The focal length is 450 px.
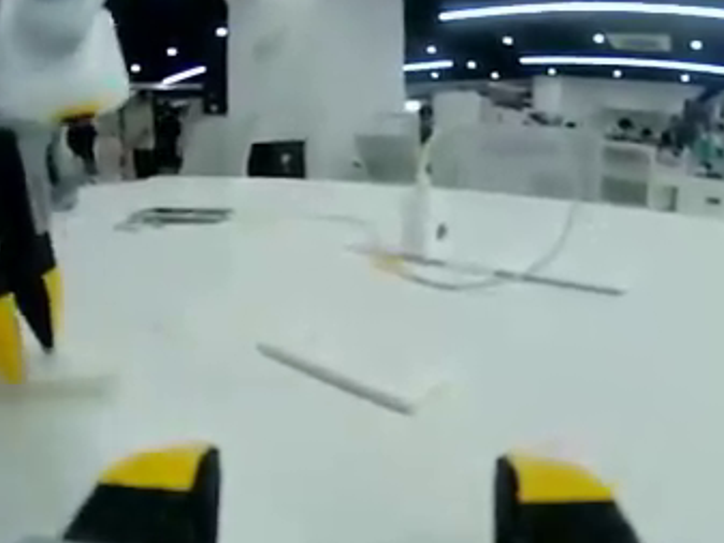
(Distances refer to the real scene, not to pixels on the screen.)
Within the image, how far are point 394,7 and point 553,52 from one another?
7.849 feet

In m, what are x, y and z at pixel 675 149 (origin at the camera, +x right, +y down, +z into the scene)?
(3.616, -1.331, 4.141)

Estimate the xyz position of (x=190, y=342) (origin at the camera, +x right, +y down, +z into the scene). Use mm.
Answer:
(-110, 47, 274)

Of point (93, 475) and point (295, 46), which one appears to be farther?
point (295, 46)

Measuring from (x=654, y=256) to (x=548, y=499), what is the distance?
0.49 m

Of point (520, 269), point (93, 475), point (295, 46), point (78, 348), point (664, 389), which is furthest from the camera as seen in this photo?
point (295, 46)

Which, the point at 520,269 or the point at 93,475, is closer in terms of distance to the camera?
the point at 93,475

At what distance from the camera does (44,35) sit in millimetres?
135

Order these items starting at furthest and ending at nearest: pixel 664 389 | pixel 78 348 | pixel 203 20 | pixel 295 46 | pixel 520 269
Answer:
pixel 203 20 > pixel 295 46 > pixel 520 269 > pixel 78 348 > pixel 664 389

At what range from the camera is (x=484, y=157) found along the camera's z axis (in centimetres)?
143.6

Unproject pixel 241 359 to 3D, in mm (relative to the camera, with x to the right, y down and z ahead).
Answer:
(-70, 52, 256)

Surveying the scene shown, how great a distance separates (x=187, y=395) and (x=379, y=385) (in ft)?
0.32

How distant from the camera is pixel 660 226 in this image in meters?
0.64

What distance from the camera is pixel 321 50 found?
9.998 feet

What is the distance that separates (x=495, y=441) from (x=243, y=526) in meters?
0.11

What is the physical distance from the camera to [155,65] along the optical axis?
499.4 centimetres

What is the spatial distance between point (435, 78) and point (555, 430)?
18.352 ft

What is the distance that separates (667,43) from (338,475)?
238.98 inches

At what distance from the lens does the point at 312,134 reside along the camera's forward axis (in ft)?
10.58

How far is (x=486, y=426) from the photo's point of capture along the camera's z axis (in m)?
0.19

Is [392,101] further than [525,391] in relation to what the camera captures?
Yes

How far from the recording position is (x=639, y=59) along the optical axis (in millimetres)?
4301

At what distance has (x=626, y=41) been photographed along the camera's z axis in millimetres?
4295
